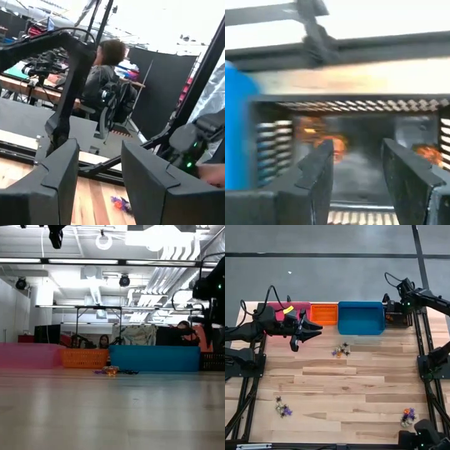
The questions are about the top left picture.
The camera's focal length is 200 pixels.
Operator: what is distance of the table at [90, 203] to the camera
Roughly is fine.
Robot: 2ft.
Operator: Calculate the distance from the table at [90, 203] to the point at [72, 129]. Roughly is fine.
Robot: 4ft.
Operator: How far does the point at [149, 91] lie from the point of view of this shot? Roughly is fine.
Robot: 14ft.
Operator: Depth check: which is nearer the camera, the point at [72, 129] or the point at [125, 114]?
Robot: The point at [72, 129].
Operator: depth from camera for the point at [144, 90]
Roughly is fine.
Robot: 15ft.
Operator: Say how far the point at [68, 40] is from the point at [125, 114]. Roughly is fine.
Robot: 6ft.
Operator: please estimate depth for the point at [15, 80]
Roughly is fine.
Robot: 5ft.
